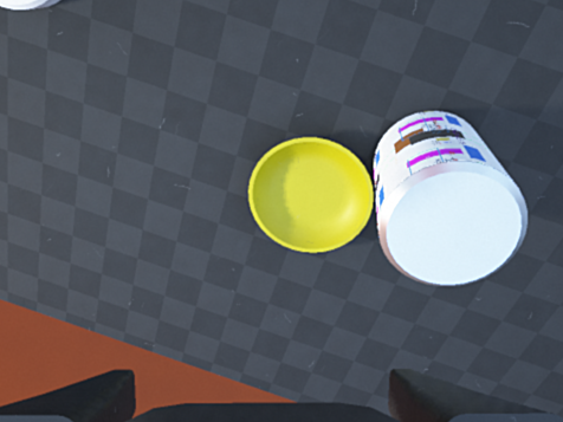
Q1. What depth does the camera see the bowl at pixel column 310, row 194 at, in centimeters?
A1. 36.4

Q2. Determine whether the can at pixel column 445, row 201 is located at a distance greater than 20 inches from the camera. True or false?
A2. false

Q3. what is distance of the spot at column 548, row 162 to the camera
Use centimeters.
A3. 33.3

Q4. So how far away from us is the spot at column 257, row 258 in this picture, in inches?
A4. 15.8

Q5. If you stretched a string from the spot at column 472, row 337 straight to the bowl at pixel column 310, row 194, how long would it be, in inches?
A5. 7.5

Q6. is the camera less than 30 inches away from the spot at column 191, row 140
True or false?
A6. true

